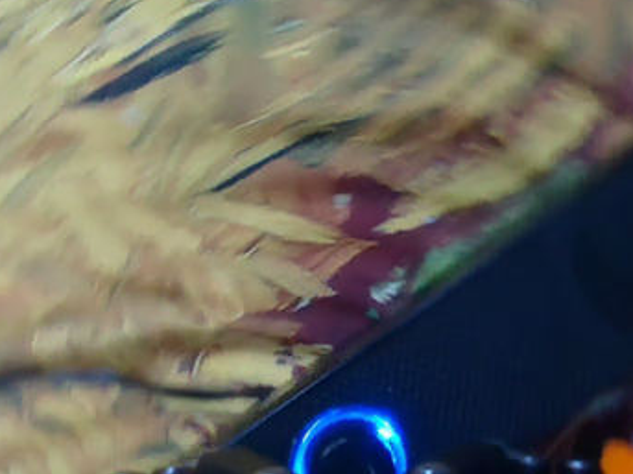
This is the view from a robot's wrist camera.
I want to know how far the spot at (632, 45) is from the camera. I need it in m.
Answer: 0.33 metres
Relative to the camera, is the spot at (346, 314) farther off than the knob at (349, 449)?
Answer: Yes
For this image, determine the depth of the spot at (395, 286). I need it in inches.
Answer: 13 inches
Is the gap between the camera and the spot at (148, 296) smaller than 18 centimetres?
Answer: No
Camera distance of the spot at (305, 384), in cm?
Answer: 27 centimetres
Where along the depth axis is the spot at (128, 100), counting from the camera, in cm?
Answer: 33 centimetres
